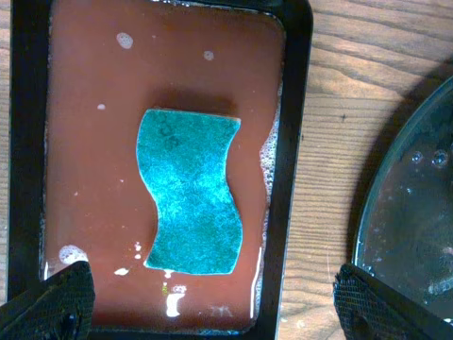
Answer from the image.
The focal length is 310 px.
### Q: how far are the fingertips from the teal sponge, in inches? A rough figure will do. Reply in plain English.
The gap between the jaw tips and the teal sponge is about 5 inches.

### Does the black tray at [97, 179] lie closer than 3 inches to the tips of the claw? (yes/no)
no

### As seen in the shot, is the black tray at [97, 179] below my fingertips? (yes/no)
No.

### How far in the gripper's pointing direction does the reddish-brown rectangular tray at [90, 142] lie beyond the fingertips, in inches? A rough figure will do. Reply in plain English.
To be level with the reddish-brown rectangular tray at [90, 142], the gripper must still advance 6 inches.

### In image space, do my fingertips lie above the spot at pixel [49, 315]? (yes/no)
Yes.

